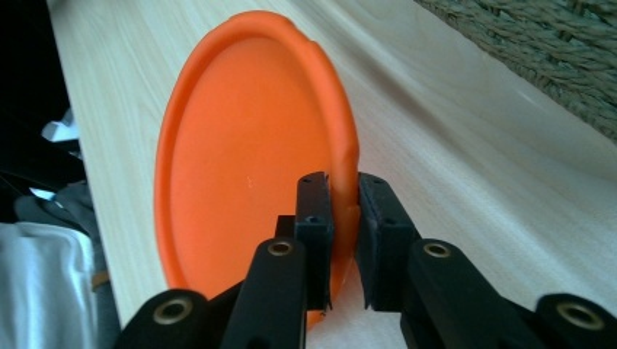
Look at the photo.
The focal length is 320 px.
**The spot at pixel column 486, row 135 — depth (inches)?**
5.2 in.

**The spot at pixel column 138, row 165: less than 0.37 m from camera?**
Yes.

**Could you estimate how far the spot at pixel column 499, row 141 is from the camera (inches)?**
5.0 in.

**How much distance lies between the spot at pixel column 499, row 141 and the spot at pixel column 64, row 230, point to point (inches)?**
16.3 in.

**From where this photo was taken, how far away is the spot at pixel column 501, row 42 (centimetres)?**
12.7 cm.

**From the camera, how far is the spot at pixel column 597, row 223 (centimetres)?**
10.8 cm.

